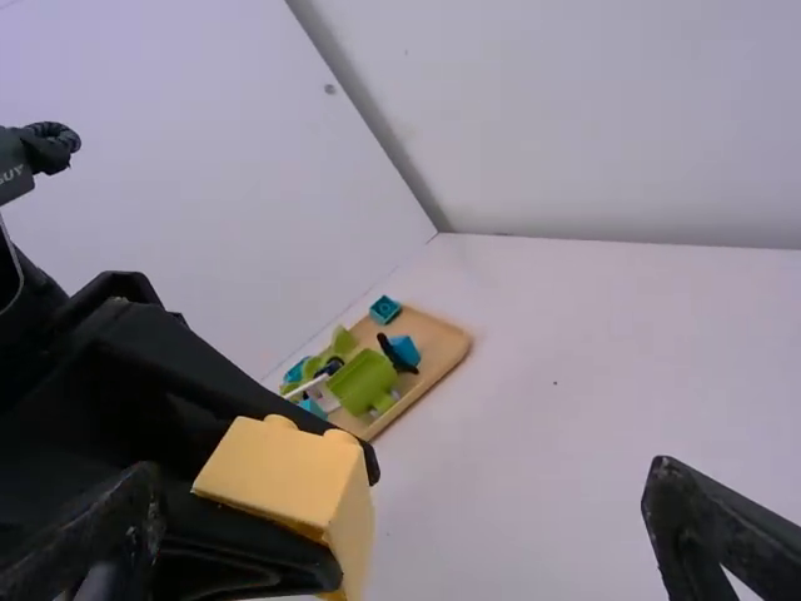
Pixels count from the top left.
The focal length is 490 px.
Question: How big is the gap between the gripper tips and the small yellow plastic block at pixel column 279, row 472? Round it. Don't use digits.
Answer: three centimetres

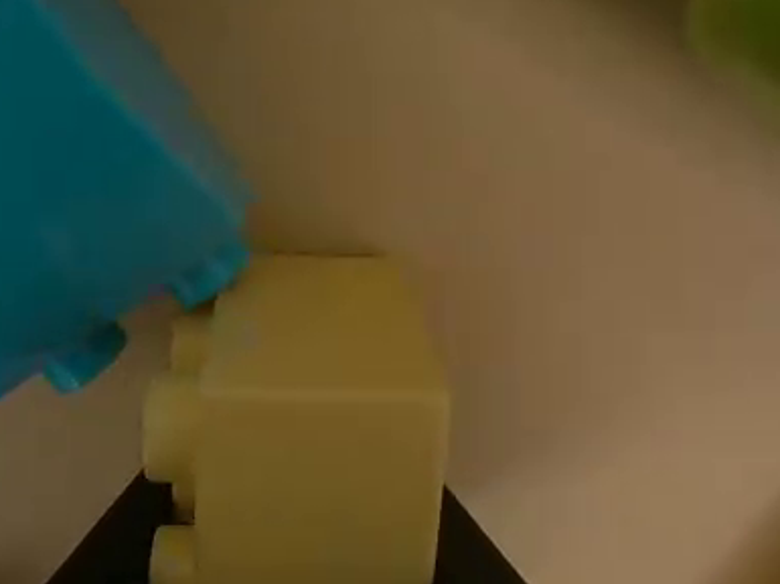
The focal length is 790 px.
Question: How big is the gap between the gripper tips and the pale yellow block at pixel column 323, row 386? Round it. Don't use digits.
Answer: four centimetres

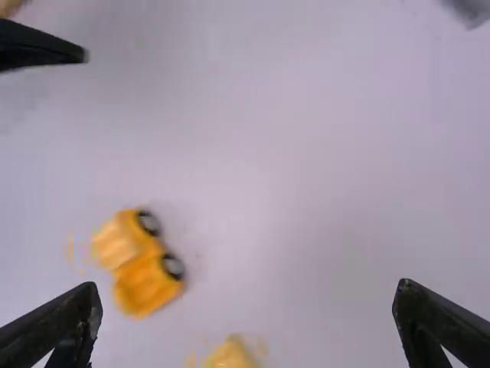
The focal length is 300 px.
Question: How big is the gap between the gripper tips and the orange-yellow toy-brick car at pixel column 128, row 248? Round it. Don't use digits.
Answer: twenty centimetres

